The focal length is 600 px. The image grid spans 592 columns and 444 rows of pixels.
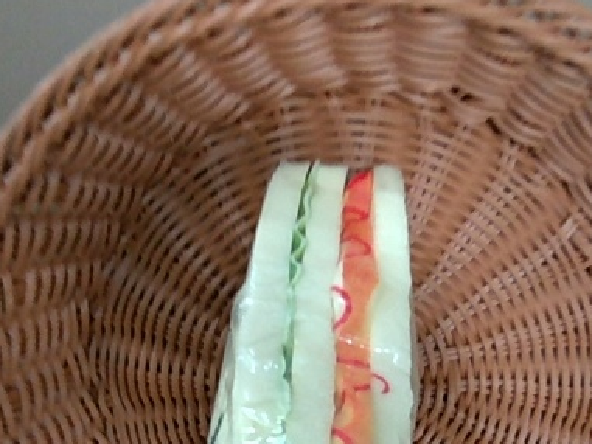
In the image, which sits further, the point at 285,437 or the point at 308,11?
the point at 308,11

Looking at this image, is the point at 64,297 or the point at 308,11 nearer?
the point at 308,11

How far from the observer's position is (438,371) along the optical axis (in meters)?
0.239

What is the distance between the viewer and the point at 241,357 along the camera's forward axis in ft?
0.560

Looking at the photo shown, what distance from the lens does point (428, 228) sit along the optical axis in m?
0.234

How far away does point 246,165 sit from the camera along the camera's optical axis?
23.8 cm

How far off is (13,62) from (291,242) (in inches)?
5.71

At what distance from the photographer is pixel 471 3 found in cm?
18.7

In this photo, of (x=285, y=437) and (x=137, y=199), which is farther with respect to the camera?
(x=137, y=199)

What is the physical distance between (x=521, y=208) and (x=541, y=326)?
4.9cm

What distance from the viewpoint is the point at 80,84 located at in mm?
196

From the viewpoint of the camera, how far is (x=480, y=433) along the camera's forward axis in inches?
9.49

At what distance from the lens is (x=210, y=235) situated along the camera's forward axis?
0.240 meters

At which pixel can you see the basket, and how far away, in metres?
(585, 287), 0.231 metres

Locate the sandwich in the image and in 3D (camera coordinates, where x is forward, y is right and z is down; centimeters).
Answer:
(313, 410), at (15.6, 0.5, 5.0)

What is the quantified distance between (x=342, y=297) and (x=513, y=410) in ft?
0.363

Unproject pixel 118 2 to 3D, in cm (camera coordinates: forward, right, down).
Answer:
(25.0, -6.9, -8.5)

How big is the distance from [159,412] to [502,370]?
0.467ft

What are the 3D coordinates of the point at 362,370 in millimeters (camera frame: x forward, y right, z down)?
(164, 19, 41)
